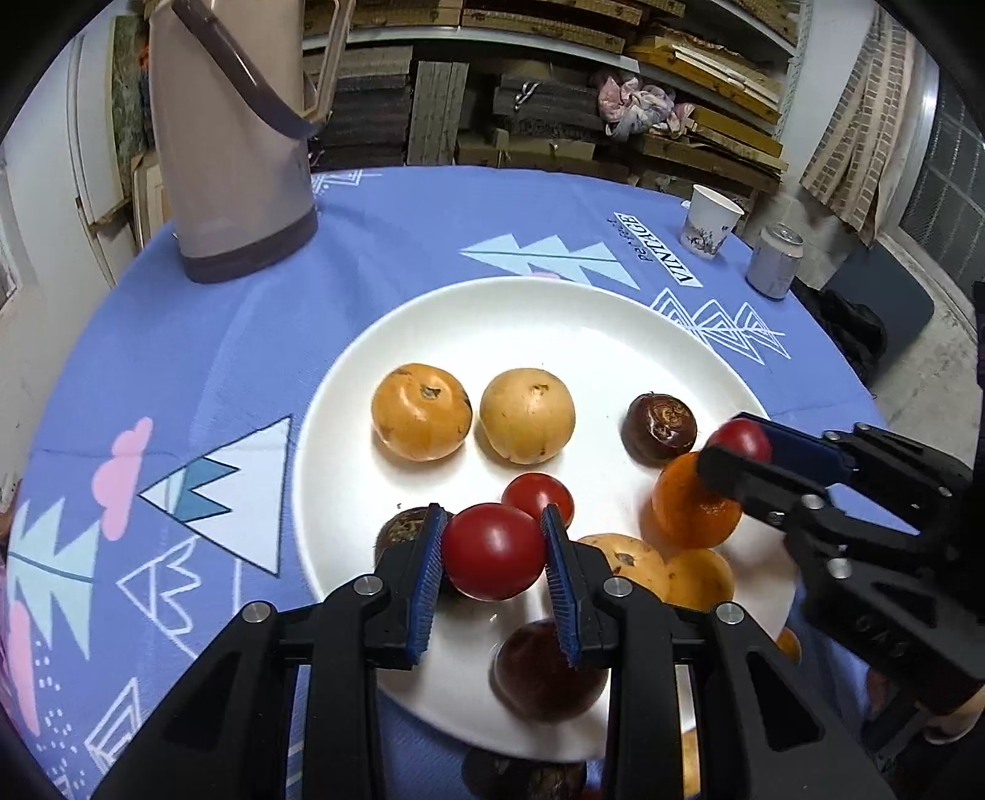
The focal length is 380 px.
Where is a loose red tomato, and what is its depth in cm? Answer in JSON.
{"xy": [536, 497], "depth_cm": 14.7}
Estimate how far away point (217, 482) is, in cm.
16.3
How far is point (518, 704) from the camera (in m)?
0.10
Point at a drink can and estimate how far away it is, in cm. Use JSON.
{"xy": [775, 261], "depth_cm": 33.6}
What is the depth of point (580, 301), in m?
0.24
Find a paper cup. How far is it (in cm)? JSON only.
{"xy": [711, 220], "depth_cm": 36.1}
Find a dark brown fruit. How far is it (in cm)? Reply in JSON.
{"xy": [662, 428], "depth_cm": 18.2}
